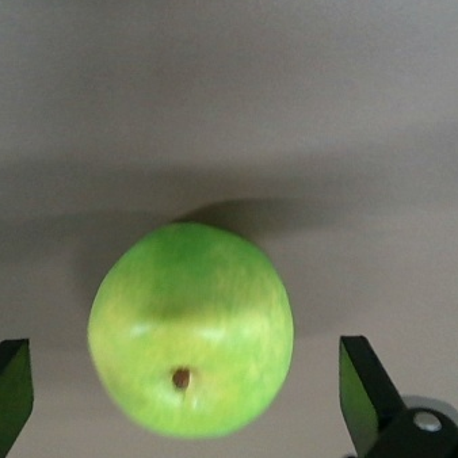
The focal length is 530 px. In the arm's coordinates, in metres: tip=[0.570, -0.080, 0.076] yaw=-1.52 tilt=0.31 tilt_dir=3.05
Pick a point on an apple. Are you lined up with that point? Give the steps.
Apple: pixel (191, 327)
Spot straight below the gripper: (191, 300)
Offset right in the image ~ 0.001 m
Offset up in the image ~ -0.007 m
Image right, in the arm's axes = (cos(yaw), sin(yaw)) = (cos(-1.52), sin(-1.52)) = (0.051, -0.999)
Image up, in the arm's axes = (-sin(yaw), cos(yaw)) = (0.999, 0.051)
Move = offset right * image right + offset up * image up = 0.001 * (0.051, -0.999) + (-0.007) * (0.999, 0.051) = (-0.007, -0.001) m
New position = tip + move = (0.570, -0.080) + (-0.007, -0.001) = (0.563, -0.081) m
Length of the move = sqrt((-0.007)**2 + (-0.001)**2) = 0.007 m
Lined up (within 0.02 m)? 0.007 < 0.02, so yes
